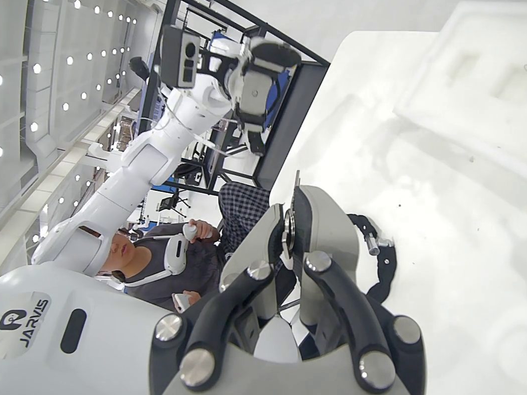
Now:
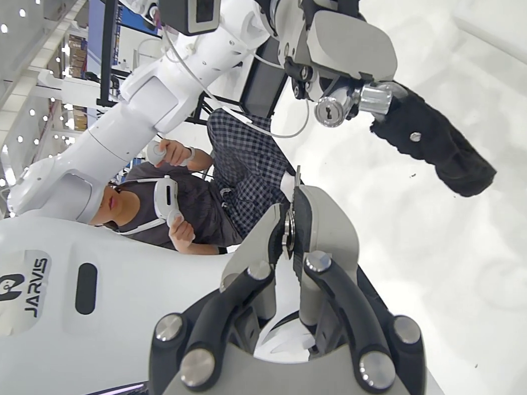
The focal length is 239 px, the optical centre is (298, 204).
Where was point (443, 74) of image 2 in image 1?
[397, 156]
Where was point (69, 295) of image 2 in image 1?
[57, 334]
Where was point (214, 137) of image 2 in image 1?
[223, 206]
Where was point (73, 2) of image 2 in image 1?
[128, 90]
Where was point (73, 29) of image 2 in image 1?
[126, 111]
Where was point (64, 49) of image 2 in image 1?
[115, 127]
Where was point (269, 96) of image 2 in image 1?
[275, 172]
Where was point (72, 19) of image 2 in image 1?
[126, 104]
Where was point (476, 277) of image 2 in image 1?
[439, 346]
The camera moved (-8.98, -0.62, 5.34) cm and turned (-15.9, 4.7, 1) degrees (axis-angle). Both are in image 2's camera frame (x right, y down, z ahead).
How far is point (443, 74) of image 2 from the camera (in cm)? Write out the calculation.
In image 1: (397, 156)
Lens distortion: too large to triangulate
Estimated depth ≈ 38.5 cm
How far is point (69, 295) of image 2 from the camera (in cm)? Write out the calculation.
In image 1: (57, 334)
Lens distortion: too large to triangulate
Estimated depth ≈ 26.2 cm
